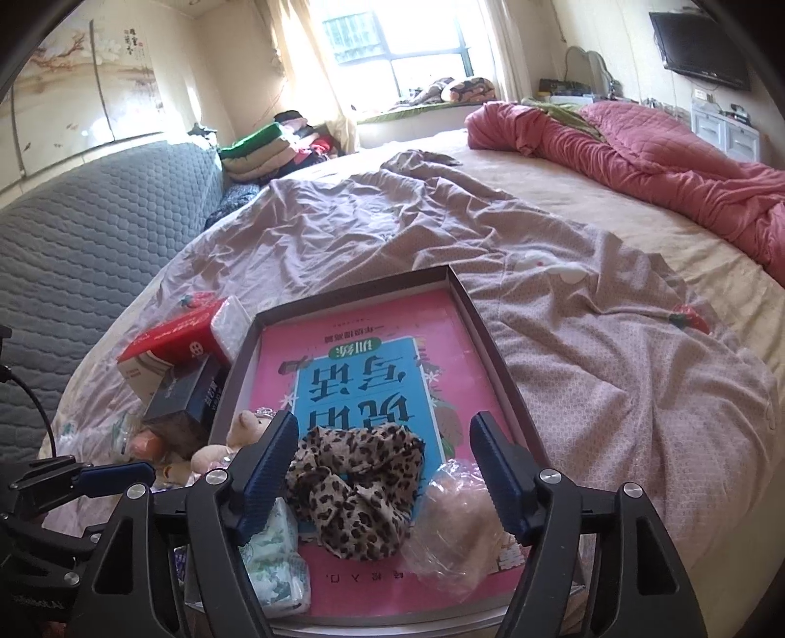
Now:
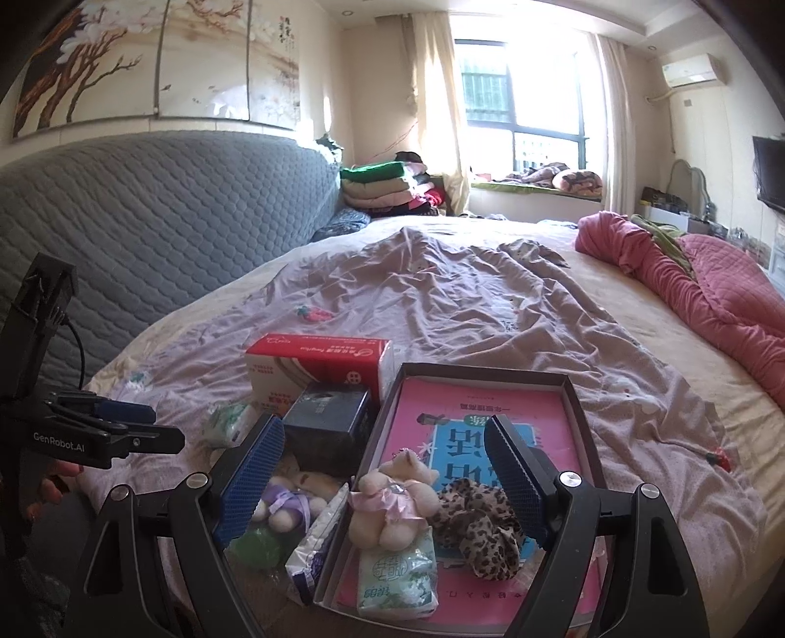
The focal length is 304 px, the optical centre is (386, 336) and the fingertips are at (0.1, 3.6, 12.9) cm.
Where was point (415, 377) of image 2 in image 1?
[274, 325]
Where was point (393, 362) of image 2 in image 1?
[244, 317]
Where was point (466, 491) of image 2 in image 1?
[321, 443]
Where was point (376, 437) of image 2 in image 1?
[227, 404]
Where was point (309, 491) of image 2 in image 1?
[175, 483]
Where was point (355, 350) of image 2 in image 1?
[195, 319]
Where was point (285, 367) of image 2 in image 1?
[146, 363]
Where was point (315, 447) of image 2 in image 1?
[178, 434]
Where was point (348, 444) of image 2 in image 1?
[195, 422]
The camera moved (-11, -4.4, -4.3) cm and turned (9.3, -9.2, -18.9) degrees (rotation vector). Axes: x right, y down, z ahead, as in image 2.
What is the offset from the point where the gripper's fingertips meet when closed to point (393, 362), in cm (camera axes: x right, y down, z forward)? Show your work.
Match in image 1: (244, 317)
Lens distortion: too large to triangulate
Estimated depth ≈ 37.4 cm
Right of the camera = (x - centre x) · depth / focal length = (393 - 386) · 37.4 / 304 = 0.9 cm
Down from the camera = (y - centre y) · depth / focal length = (362 - 336) · 37.4 / 304 = 3.2 cm
From the fingertips = (right, down, depth) - fingertips = (0.9, 3.2, 37.4) - (0.1, 3.6, 12.9) = (0.8, -0.4, 24.5) cm
Would closing now pinch that exact spot? no
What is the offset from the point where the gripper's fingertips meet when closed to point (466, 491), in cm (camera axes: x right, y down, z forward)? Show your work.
Match in image 1: (321, 443)
Lens distortion: too large to triangulate
Estimated depth ≈ 23.3 cm
Right of the camera ≈ 6.9 cm
Down from the camera ≈ 13.5 cm
From the fingertips = (right, down, depth) - fingertips = (6.9, 13.5, 23.3) - (0.1, 3.6, 12.9) = (6.8, 9.9, 10.4) cm
Would closing now pinch that exact spot? no
